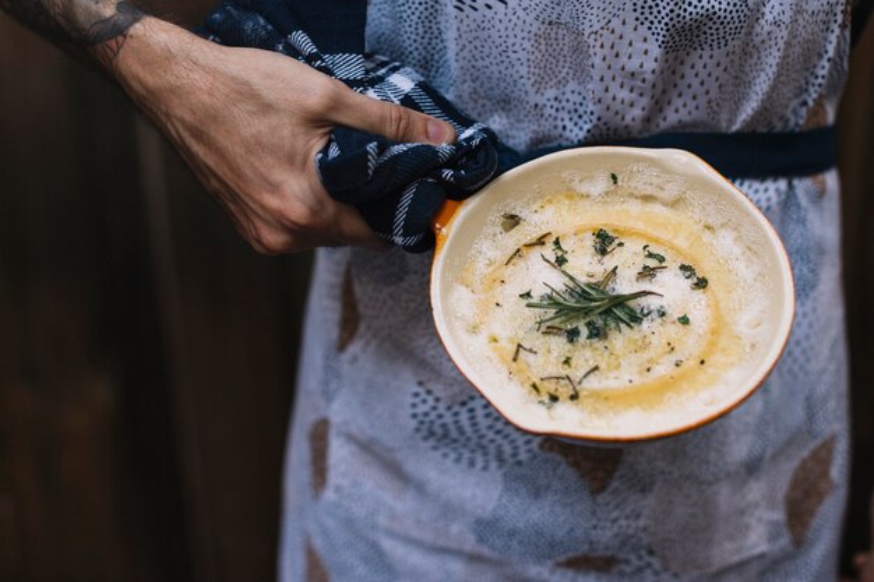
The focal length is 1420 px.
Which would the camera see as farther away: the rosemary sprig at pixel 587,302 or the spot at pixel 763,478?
The spot at pixel 763,478.
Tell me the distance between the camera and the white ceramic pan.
73.4 cm.
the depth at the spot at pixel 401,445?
89.2 cm.
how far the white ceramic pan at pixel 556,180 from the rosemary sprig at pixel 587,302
7.0 cm.
